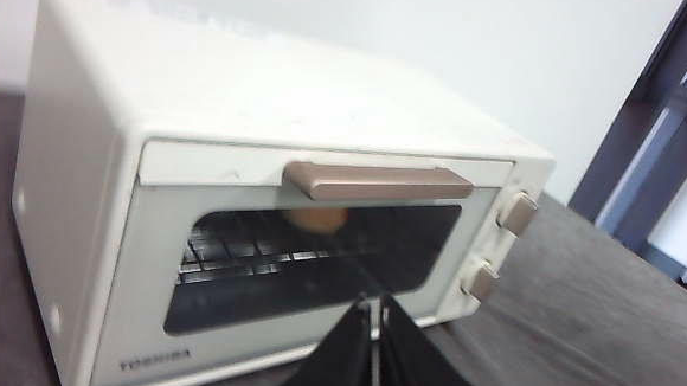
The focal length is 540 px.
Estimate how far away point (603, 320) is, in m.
0.703
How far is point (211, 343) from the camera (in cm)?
34.1
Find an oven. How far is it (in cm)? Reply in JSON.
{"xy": [274, 195], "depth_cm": 29.8}
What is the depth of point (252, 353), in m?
0.371
